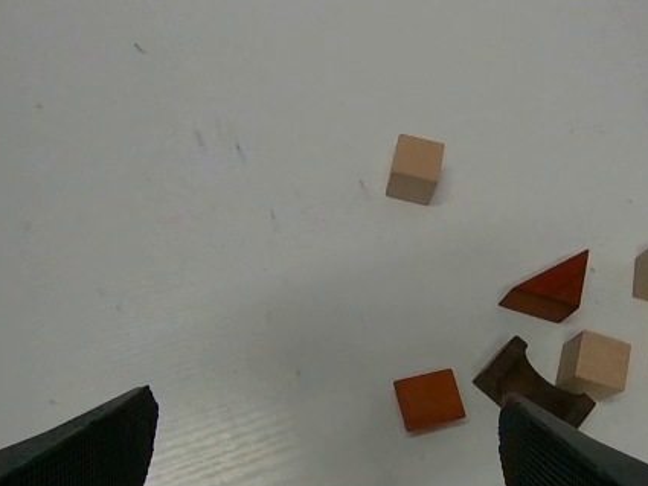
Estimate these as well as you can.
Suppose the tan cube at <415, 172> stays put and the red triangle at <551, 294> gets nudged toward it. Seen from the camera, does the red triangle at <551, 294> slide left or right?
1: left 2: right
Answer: 1
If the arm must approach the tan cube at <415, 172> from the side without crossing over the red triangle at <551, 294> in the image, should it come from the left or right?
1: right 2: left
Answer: 2
